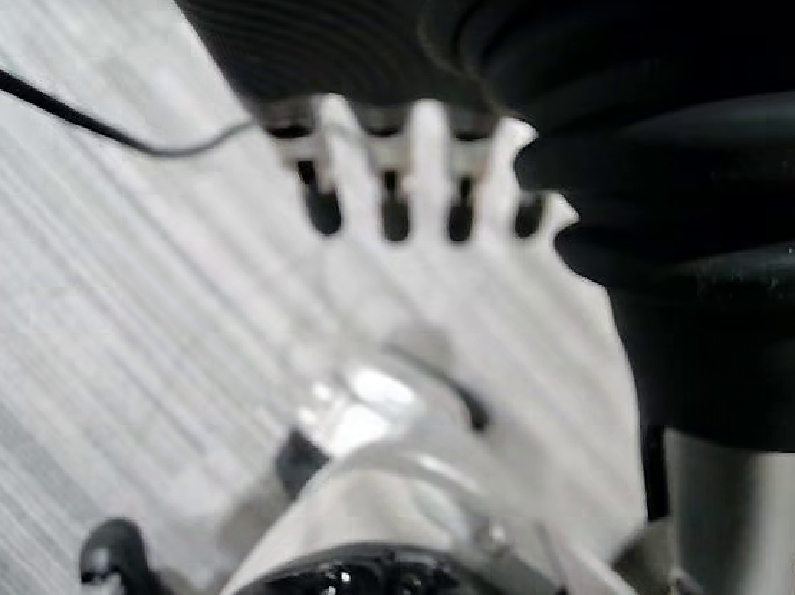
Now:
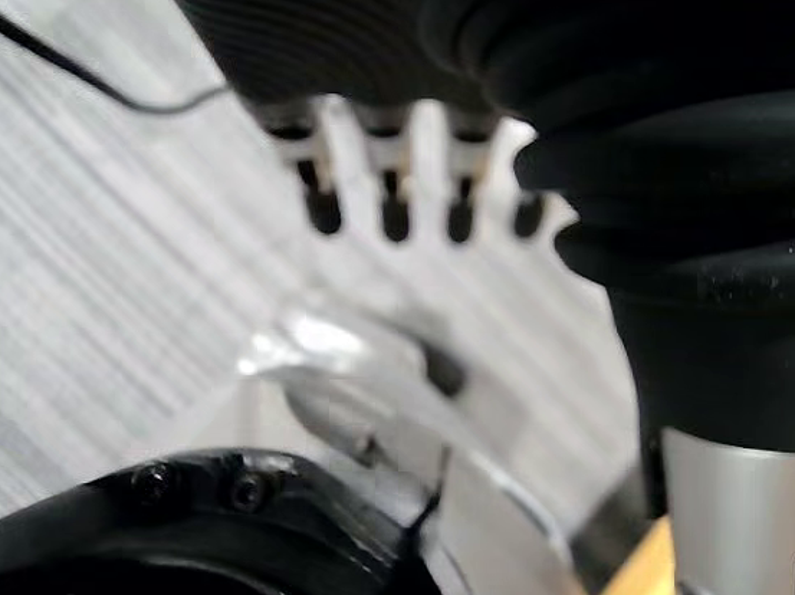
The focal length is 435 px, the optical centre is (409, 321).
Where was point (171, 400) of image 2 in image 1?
[200, 431]
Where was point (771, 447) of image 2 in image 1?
on the gripper
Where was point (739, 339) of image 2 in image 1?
on the gripper
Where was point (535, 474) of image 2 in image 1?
[559, 519]
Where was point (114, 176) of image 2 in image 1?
[156, 209]
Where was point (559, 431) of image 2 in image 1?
[584, 475]
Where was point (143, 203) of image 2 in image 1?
[183, 236]
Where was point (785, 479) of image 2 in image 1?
on the gripper
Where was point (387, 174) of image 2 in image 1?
on the gripper
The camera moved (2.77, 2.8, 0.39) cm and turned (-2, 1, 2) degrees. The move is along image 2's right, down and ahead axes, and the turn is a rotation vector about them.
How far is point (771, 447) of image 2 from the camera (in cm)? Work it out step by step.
Match in image 1: it moves with the camera, so can't triangulate
Estimated depth ~ 6.1 cm
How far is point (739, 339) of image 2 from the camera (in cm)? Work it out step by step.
Match in image 1: it moves with the camera, so can't triangulate
Estimated depth ~ 5.8 cm
